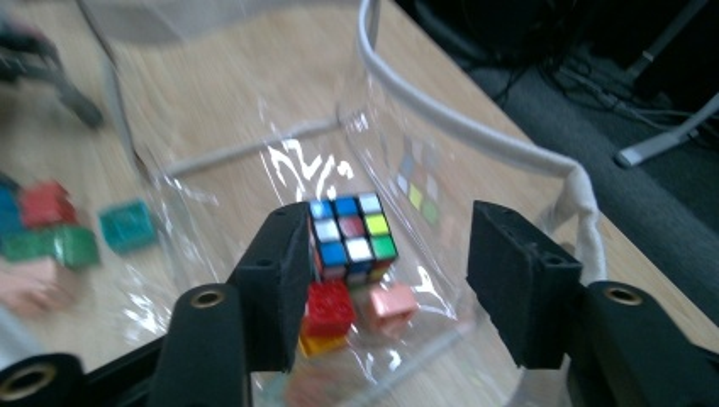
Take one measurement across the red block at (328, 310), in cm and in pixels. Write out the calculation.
Actual size ≈ 3.5 cm
Edges: (328, 282), (328, 334)
Size in pixels = 334 − 282 = 52 px
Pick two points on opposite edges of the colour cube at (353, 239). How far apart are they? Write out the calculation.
Actual size ≈ 6.6 cm
Edges: (347, 195), (359, 283)
Size in pixels = √((359 − 347)² + (283 − 195)²) = 89 px
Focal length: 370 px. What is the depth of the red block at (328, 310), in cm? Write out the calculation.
Distance = focal length × actual size / size in pixels = 370 × 3.5 / 52 = 24.9 cm
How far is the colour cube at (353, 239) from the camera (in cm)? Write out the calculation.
Distance = focal length × actual size / size in pixels = 370 × 6.6 / 89 = 27.4 cm
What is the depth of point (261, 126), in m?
0.376
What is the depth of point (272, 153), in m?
0.359
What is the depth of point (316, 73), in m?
0.433
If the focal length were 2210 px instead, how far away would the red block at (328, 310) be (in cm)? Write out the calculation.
Distance = focal length × actual size / size in pixels = 2210 × 3.5 / 52 = 148.8 cm
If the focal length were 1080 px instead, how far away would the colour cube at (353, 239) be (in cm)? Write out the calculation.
Distance = focal length × actual size / size in pixels = 1080 × 6.6 / 89 = 80.1 cm
